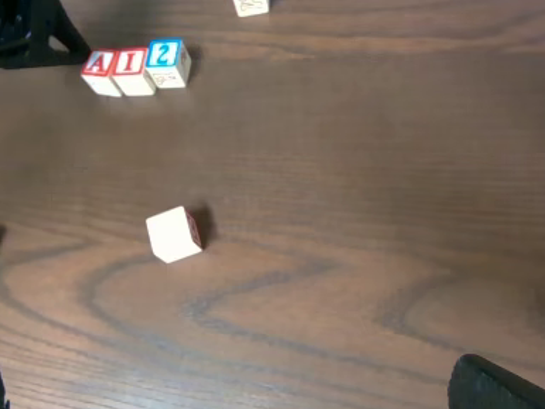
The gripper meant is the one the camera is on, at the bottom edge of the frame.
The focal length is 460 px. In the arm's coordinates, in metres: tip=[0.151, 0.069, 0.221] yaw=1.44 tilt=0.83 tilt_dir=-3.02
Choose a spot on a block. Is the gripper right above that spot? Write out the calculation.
Block: pixel (171, 225)
Going straight down, the gripper lands at: (314, 399)
Gap right in the picture: about -0.093 m
Gap up in the picture: about 0.120 m
Picture right, in the arm's axes = (cos(yaw), sin(yaw)) = (cos(1.44), sin(1.44)) = (0.130, 0.991)
Picture up, in the arm's axes = (-sin(yaw), cos(yaw)) = (-0.991, 0.130)
Move = gap right * picture right + gap up * picture up = -0.093 * (0.130, 0.991) + 0.120 * (-0.991, 0.130) = (-0.131, -0.077) m
New position = tip + move = (0.151, 0.069) + (-0.131, -0.077) = (0.020, -0.008) m
Distance to move = sqrt((-0.131)^2 + (-0.077)^2) = 0.152 m
Lined up (within 0.02 m)? 0.152 >= 0.02, so no
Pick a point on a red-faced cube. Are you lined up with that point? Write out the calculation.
Red-faced cube: pixel (102, 58)
Going straight down, the gripper lands at: (314, 399)
Gap right in the picture: about -0.166 m
Gap up in the picture: about 0.287 m
Picture right, in the arm's axes = (cos(yaw), sin(yaw)) = (cos(1.44), sin(1.44)) = (0.130, 0.991)
Picture up, in the arm's axes = (-sin(yaw), cos(yaw)) = (-0.991, 0.130)
Move = gap right * picture right + gap up * picture up = -0.166 * (0.130, 0.991) + 0.287 * (-0.991, 0.130) = (-0.306, -0.127) m
New position = tip + move = (0.151, 0.069) + (-0.306, -0.127) = (-0.155, -0.058) m
Distance to move = sqrt((-0.306)^2 + (-0.127)^2) = 0.331 m
Lined up (within 0.02 m)? 0.331 >= 0.02, so no
